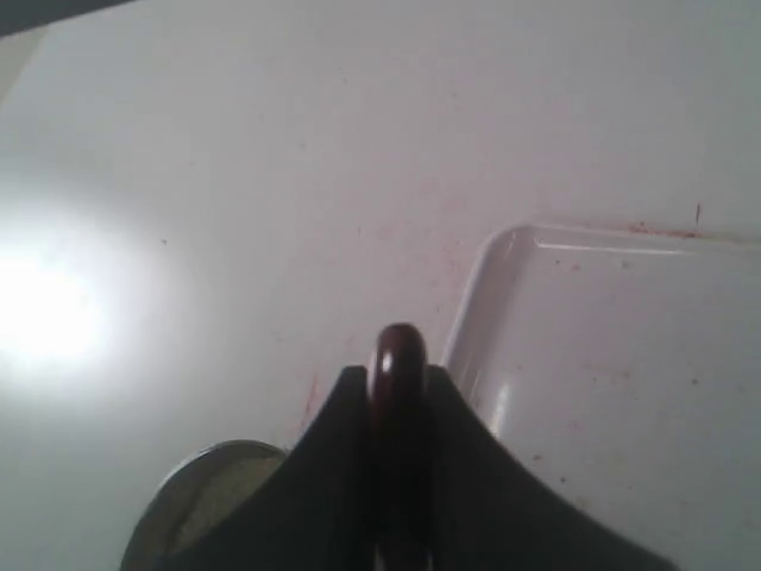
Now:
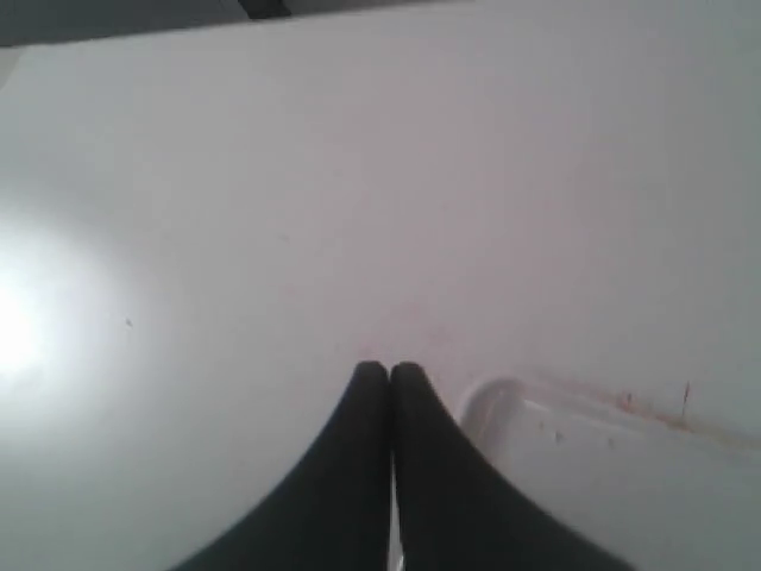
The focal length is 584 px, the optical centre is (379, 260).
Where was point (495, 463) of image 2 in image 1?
[515, 300]
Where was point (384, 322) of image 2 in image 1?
[401, 198]
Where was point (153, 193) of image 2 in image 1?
[170, 120]
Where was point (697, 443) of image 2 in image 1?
[709, 250]
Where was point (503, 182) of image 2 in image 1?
[507, 49]
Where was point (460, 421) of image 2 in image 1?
[480, 270]
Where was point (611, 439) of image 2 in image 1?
[625, 261]
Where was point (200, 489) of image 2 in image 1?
[244, 367]
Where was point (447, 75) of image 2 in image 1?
out of view
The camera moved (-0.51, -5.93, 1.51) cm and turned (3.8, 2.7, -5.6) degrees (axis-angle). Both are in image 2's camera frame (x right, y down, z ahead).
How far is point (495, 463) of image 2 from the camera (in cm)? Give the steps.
Match in image 1: (515, 300)
Lens distortion: small
Corrected for the turn = (515, 300) rotated by (-3.8, -2.7, 5.6) degrees = (481, 350)
Disparity in y = 350 - 463 = -113 px
Pixels from centre = 350 - 260 = 90 px
Depth = (focal length * move down - pixels from centre * move ahead) / disparity = (584 * (-5.93) - 90 * 1.51) / (-113) = (-3463.12 - 135.9) / (-113) = -3599.02 / (-113) = 31.8 cm
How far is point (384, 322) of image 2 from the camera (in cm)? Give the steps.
Match in image 1: (401, 198)
Lens distortion: small
Corrected for the turn = (401, 198) rotated by (-3.8, -2.7, 5.6) degrees = (377, 238)
Disparity in y = 238 - 322 = -84 px
Pixels from centre = 238 - 260 = -22 px
Depth = (focal length * move down - pixels from centre * move ahead) / disparity = (584 * (-5.93) - (-22) * 1.51) / (-84) = (-3463.12 - (-33.22)) / (-84) = -3429.9 / (-84) = 40.8 cm
